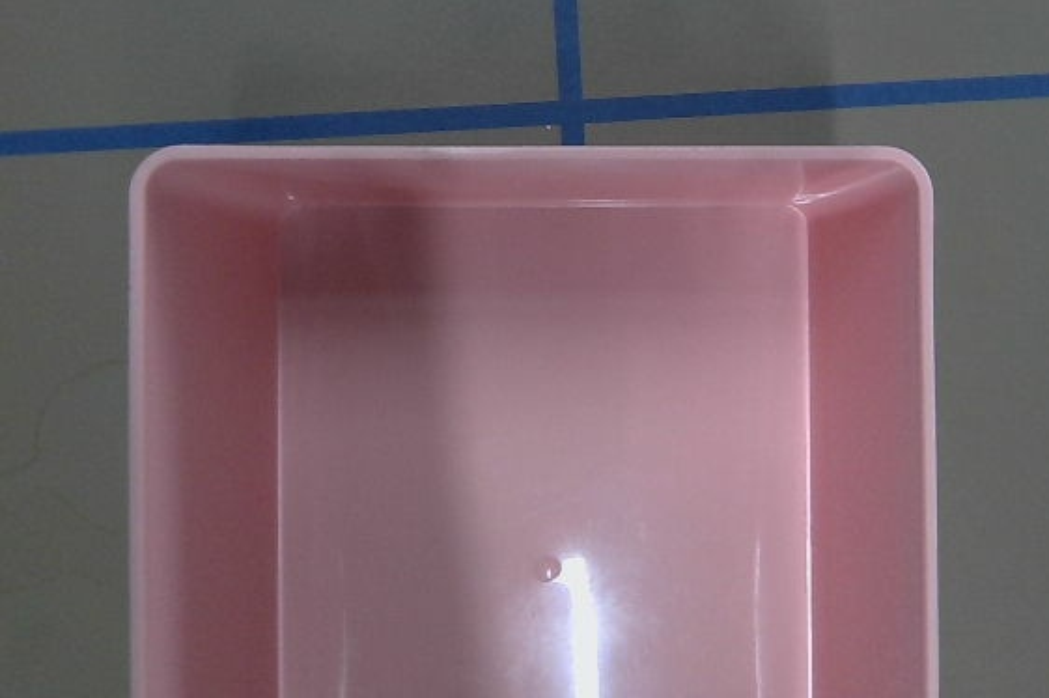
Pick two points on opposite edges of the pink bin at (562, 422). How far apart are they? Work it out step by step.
Physical span ≈ 24.6 cm
Edges: (133, 422), (932, 422)
Span in the image = 932 - 133 = 799 px
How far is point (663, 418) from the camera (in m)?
0.36
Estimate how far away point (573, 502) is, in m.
0.36
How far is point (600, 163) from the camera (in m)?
0.27
